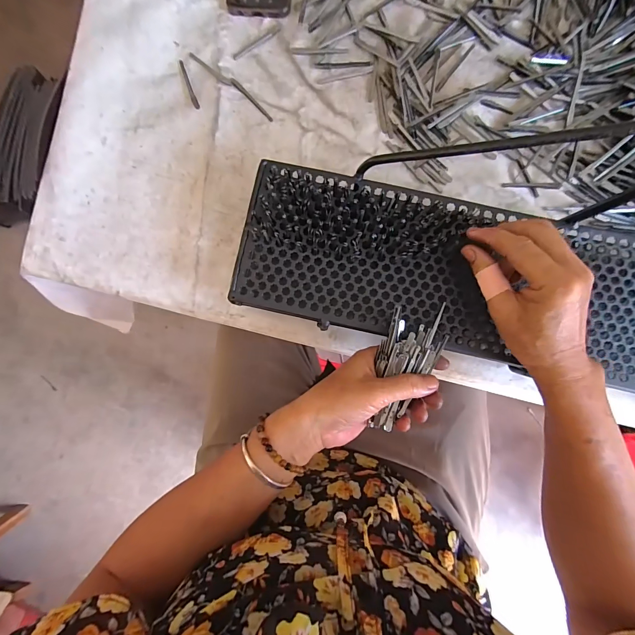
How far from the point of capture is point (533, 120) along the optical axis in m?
0.376

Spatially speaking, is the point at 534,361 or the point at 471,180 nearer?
the point at 534,361

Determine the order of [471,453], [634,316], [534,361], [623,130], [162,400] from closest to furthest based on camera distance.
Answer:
[623,130], [534,361], [634,316], [471,453], [162,400]

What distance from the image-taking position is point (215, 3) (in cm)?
40.0

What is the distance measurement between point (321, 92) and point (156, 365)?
2.778 feet

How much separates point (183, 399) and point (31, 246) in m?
0.677

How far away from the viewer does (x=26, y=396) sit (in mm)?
1021

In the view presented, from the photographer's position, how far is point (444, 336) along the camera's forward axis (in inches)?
12.14

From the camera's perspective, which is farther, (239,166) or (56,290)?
(56,290)

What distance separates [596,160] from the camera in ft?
1.213

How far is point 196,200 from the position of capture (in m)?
0.383

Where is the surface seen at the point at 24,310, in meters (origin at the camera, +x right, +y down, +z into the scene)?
(-0.908, -0.023, 1.013)

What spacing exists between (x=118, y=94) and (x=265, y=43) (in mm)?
187

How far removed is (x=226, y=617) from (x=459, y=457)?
12.56 inches

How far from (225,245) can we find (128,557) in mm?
306

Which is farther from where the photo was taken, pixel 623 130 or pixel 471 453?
pixel 471 453

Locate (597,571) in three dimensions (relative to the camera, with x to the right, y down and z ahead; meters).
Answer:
(0.220, 0.200, 0.258)

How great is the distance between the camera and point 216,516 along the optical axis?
266mm

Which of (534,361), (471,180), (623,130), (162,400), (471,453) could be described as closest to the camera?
(623,130)

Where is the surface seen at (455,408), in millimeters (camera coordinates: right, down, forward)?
(177, 117, 419)

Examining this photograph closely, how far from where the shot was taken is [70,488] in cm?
98.8

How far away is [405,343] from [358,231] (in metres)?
0.115

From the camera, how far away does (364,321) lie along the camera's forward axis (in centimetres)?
31.2
